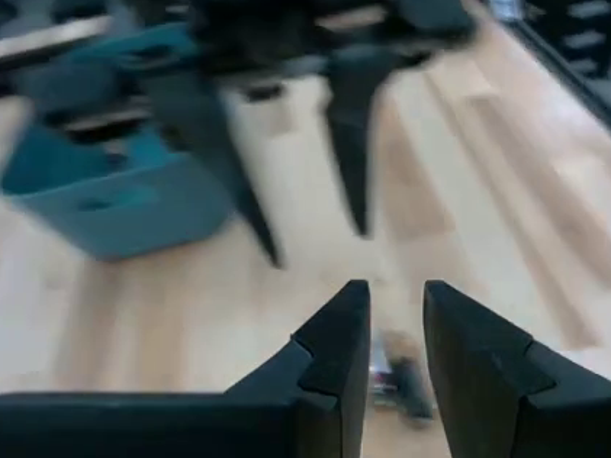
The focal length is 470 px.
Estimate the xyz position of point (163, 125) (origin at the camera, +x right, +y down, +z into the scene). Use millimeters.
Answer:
(-55, -41, 191)

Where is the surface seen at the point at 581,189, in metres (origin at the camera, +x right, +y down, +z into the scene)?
(0.194, -0.028, 0.311)

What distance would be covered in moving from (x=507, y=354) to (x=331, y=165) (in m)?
0.330

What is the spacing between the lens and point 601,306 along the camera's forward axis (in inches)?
9.83

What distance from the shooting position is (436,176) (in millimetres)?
353

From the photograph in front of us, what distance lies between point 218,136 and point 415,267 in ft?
0.526

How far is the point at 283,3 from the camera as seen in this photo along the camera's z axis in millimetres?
178

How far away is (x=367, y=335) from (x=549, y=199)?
0.279m

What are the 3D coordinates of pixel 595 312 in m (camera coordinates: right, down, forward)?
(0.163, 0.047, 0.248)

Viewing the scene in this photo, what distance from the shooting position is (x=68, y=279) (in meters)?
0.365

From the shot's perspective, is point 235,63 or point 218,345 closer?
point 235,63

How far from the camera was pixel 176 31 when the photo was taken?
44.2cm

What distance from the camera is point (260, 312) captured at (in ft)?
0.993

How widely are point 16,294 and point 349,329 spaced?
36.1 cm

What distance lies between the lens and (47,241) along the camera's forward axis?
40.1 centimetres

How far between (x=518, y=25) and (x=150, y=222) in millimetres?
432

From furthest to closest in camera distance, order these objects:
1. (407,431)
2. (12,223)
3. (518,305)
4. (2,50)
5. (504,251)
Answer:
(2,50) → (12,223) → (504,251) → (518,305) → (407,431)

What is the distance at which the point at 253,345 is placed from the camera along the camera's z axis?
28.8 centimetres

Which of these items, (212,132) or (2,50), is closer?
(212,132)

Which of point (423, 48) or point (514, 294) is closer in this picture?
point (423, 48)

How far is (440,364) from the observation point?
0.088 m

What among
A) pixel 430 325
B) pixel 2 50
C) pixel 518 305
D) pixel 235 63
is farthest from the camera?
pixel 2 50

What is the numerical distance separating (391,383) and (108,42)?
0.386 metres
